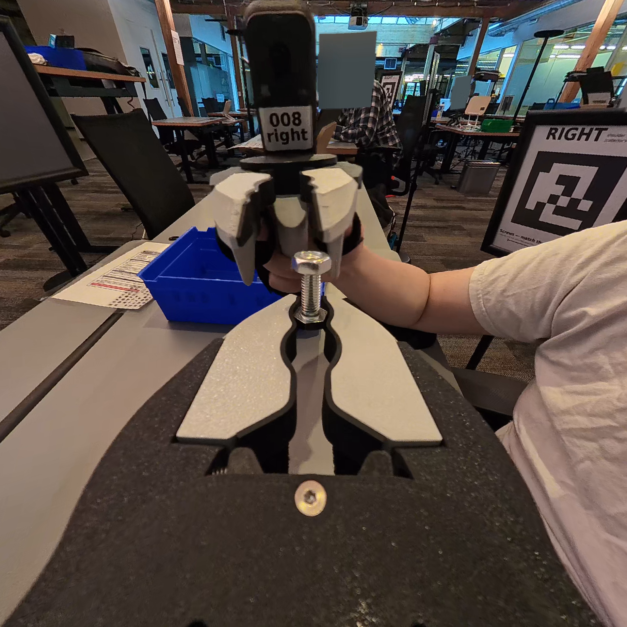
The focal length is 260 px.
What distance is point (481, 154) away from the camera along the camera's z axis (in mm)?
3992

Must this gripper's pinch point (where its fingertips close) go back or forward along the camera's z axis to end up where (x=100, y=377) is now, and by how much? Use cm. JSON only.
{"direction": "forward", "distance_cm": 23.8}

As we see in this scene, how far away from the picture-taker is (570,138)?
0.512 metres

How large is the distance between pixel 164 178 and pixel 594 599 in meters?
1.591

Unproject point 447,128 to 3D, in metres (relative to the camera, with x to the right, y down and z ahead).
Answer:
(1.961, -2.705, 3.839)

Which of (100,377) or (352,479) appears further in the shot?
(100,377)

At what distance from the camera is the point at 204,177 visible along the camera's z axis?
14.133ft

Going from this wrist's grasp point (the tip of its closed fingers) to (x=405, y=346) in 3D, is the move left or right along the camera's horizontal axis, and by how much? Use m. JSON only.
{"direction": "right", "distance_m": 0.034}

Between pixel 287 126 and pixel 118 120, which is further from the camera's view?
pixel 118 120

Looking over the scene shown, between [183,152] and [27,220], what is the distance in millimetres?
2072

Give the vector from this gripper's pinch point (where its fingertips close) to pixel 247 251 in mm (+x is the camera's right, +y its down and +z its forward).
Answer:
(-38, -29, 11)

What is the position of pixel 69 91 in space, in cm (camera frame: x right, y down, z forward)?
(-158.6, -144.2, 170.7)

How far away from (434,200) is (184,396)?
163.06 inches

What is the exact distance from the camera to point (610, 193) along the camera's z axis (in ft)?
1.601

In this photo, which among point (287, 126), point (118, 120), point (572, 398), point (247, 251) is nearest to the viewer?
point (247, 251)

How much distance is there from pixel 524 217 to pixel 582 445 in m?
0.574

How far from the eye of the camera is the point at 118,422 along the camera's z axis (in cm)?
33.1

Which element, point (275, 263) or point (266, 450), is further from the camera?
point (275, 263)

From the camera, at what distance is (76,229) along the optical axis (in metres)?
2.085

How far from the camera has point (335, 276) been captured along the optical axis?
0.168 metres

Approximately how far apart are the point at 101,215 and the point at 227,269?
3293 mm

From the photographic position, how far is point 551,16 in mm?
4992

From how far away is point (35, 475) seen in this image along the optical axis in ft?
0.927

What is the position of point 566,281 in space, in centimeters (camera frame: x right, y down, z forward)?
(26.3, -3.4, 27.3)

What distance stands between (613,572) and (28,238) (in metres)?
3.719

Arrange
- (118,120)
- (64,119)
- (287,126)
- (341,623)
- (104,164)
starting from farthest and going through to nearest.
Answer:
1. (64,119)
2. (118,120)
3. (104,164)
4. (287,126)
5. (341,623)

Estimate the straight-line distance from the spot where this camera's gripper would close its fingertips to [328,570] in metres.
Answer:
0.114
